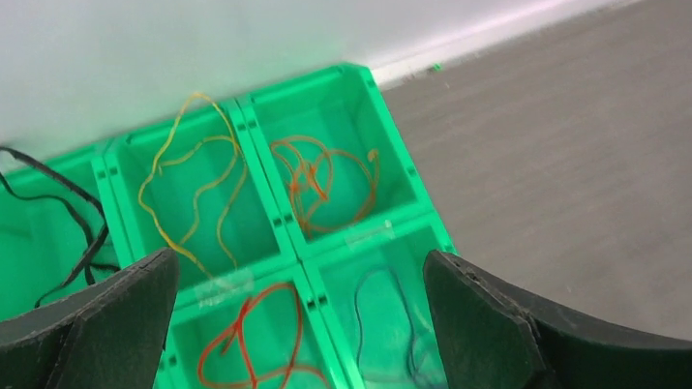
how far ahead along the gripper direction is the tray at pixel [278, 219]
Use mm. Roughly is fine.
130 mm

Compared with the jaws, is the tray at pixel [278, 219] on the left or the right?
Left

